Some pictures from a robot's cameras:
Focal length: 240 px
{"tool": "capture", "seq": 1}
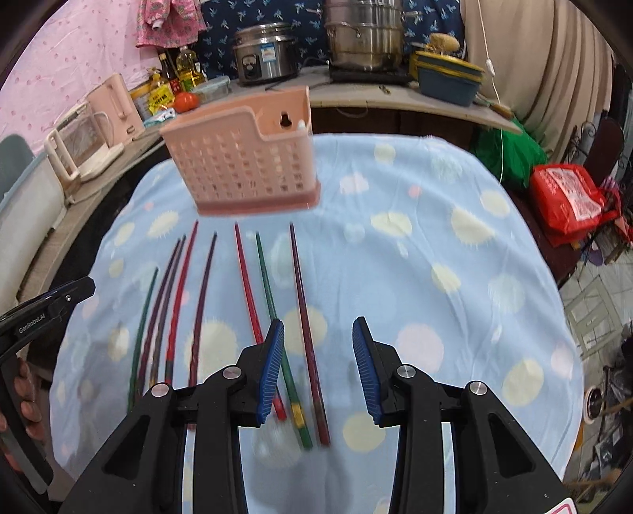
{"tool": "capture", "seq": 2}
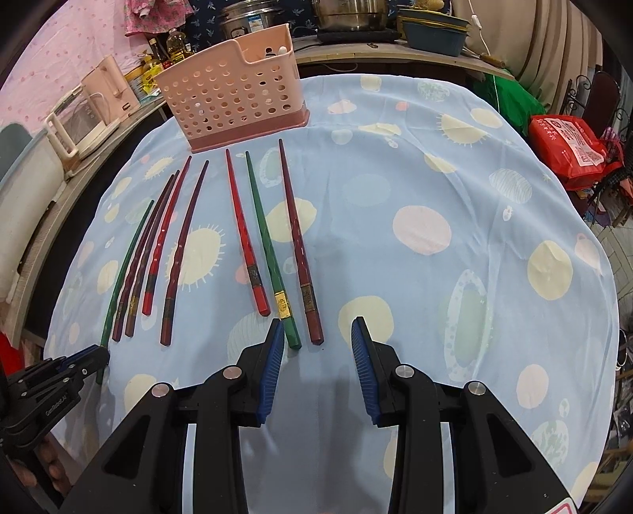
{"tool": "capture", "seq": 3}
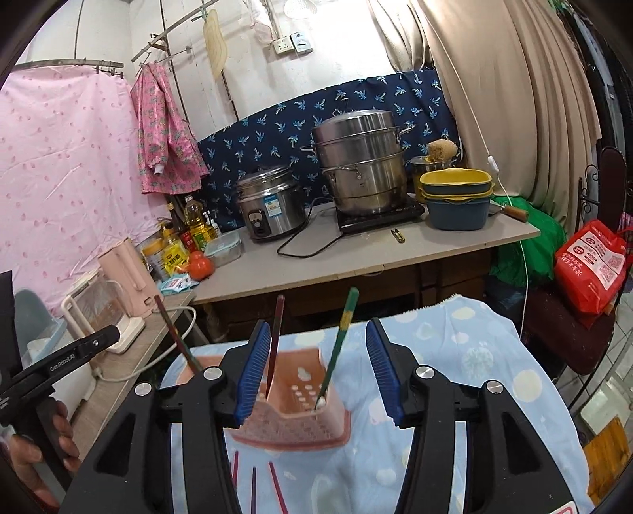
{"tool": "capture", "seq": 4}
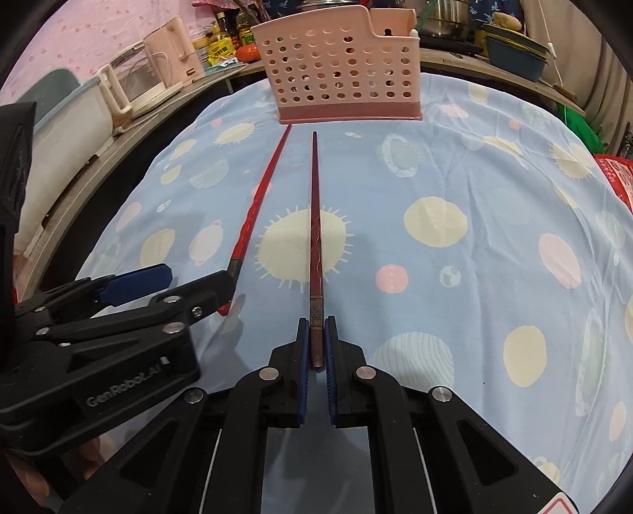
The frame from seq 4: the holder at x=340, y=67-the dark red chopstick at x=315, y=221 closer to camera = dark red chopstick
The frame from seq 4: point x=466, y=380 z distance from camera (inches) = 4
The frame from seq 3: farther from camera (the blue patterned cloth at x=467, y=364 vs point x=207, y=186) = point x=207, y=186
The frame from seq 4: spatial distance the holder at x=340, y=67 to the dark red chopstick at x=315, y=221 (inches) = 7
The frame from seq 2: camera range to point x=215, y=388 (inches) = 3
